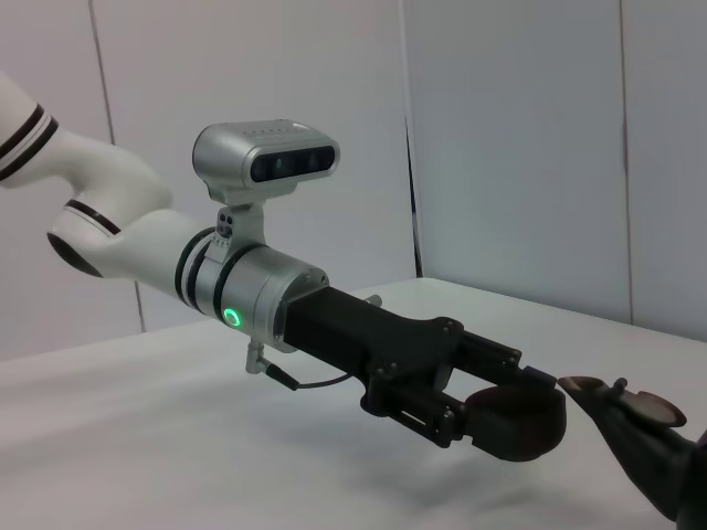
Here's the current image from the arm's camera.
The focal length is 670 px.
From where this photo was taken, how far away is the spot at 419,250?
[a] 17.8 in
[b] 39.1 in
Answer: b
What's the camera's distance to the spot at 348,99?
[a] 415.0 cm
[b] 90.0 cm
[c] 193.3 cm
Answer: b
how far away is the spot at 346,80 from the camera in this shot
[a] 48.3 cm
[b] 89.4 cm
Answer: b
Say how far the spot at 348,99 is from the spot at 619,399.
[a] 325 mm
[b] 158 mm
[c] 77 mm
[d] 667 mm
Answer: d
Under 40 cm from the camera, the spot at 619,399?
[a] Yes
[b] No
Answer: a
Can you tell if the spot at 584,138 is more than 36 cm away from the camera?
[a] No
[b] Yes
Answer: b
